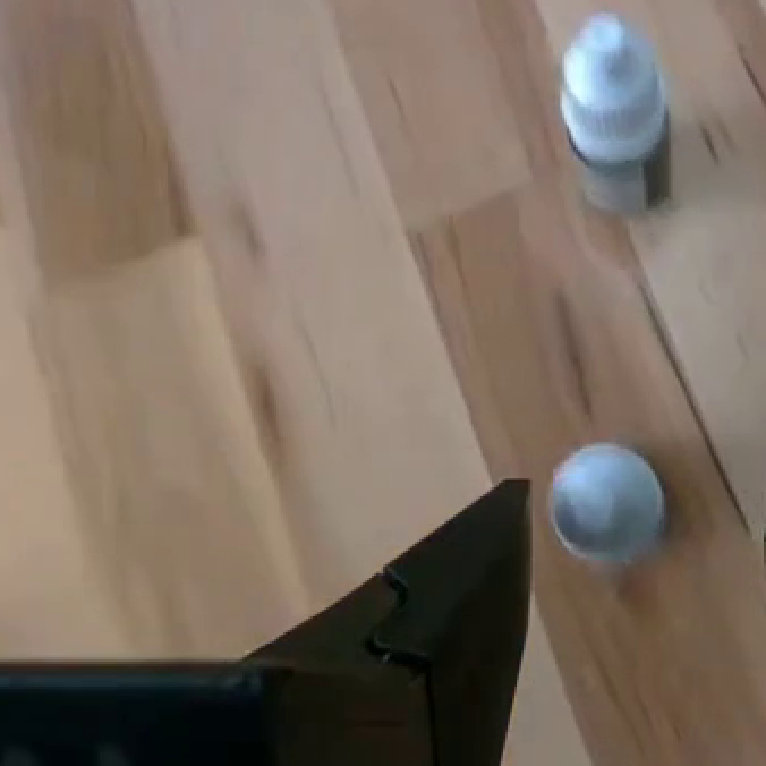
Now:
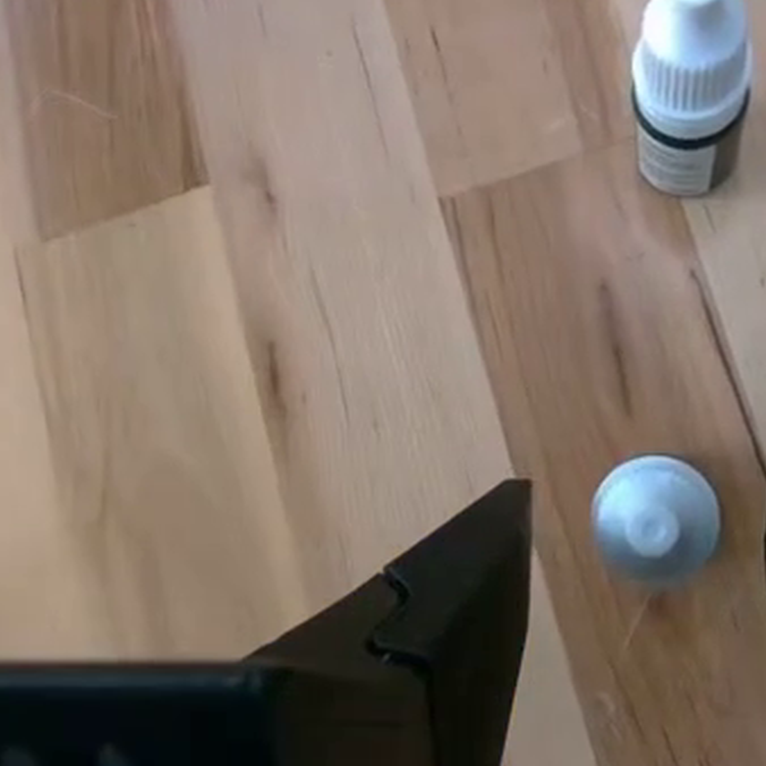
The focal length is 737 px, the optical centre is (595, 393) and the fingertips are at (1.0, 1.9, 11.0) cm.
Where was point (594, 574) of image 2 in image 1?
[565, 557]
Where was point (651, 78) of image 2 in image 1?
[577, 116]
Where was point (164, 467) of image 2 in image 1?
[173, 494]
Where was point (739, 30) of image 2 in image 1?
[648, 70]
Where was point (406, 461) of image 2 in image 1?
[392, 469]
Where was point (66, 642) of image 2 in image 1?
[84, 649]
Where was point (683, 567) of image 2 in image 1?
[638, 544]
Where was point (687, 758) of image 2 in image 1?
[663, 725]
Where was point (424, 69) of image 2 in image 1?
[385, 116]
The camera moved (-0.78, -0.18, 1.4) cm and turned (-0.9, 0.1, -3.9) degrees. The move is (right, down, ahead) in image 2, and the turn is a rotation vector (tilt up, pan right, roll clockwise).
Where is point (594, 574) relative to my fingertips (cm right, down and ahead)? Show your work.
Match in image 1: (565, 557)
Lens distortion: small
Without the rotation = (565, 557) rotated by (0.9, -0.1, 3.9) degrees = (553, 542)
Disparity in x = 553 − 594 = -41 px
Pixels from centre = 553 − 595 = -42 px
Depth = (focal length × move right − pixels from centre × move ahead) / disparity = (737 × (-0.78) − (-42) × 1.4) / (-41) = (-574.86 − (-58.8)) / (-41) = -516.06 / (-41) = 12.6 cm
Right of the camera = (x − centre x) × depth / focal length = (594 − 595) × 12.6 / 737 = 0.0 cm
Down from the camera = (y − centre y) × depth / focal length = (574 − 393) × 12.6 / 737 = 3.1 cm
Offset = (right, down, depth) − fingertips = (0.0, 3.1, 12.6) − (1.0, 1.9, 11.0) = (-1.0, 1.2, 1.6) cm
Would the fingertips close on that exact spot? maybe
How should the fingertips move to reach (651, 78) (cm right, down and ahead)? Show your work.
Match in image 1: (577, 116)
Lens distortion: small
Without the rotation = (577, 116) rotated by (0.9, -0.1, 3.9) degrees = (595, 102)
Disparity in x = 595 − 651 = -56 px
Pixels from centre = 595 − 595 = 0 px
Depth = (focal length × move right − pixels from centre × move ahead) / disparity = (737 × (-0.78) − 0 × 1.4) / (-56) = (-574.86 − 0) / (-56) = -574.86 / (-56) = 10.3 cm
Right of the camera = (x − centre x) × depth / focal length = (651 − 595) × 10.3 / 737 = 0.8 cm
Down from the camera = (y − centre y) × depth / focal length = (78 − 393) × 10.3 / 737 = -4.4 cm
Offset = (right, down, depth) − fingertips = (0.8, -4.4, 10.3) − (1.0, 1.9, 11.0) = (-0.2, -6.3, -0.7) cm
Would the fingertips close on that exact spot? no
